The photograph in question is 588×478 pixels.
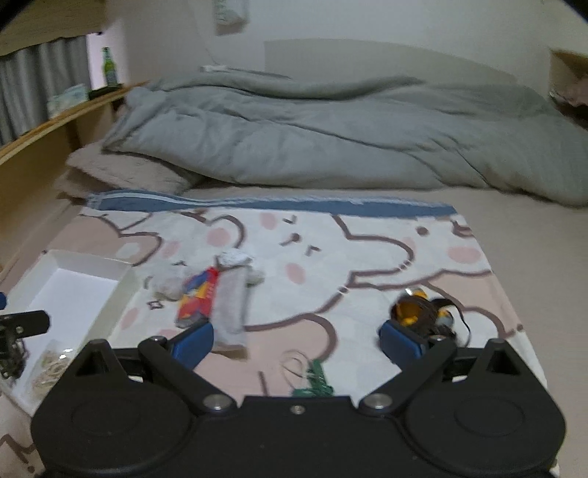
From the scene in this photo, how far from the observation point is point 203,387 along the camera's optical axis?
6.0 cm

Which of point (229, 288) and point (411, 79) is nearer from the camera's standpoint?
point (229, 288)

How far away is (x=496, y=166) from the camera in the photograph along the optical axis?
1.961 ft

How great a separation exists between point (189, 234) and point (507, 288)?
0.621 meters

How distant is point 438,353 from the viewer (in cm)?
7.6

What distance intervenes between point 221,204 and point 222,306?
31.4 centimetres

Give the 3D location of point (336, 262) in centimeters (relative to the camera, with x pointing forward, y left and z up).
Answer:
(45.5, -6.2, -1.1)

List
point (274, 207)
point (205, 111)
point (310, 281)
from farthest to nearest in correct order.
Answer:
point (205, 111), point (274, 207), point (310, 281)

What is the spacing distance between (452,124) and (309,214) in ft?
1.691

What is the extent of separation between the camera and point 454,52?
2.574ft

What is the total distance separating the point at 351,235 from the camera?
496 millimetres

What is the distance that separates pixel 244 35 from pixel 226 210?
90.7cm

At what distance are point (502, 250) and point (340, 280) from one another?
36.6 centimetres

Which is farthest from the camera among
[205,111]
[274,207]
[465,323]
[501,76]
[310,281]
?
[501,76]

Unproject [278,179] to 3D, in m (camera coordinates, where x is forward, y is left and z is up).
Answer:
(0.681, 0.053, 0.197)

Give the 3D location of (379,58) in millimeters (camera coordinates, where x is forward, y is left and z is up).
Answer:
(876, -326, 810)

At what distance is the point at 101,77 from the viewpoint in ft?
2.838

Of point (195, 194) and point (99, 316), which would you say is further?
point (195, 194)

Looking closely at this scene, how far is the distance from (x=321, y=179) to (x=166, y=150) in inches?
16.53

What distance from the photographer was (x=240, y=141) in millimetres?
683

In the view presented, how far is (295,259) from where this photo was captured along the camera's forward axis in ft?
1.535

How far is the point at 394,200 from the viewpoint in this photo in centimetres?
60.0

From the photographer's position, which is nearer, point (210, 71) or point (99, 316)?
point (99, 316)
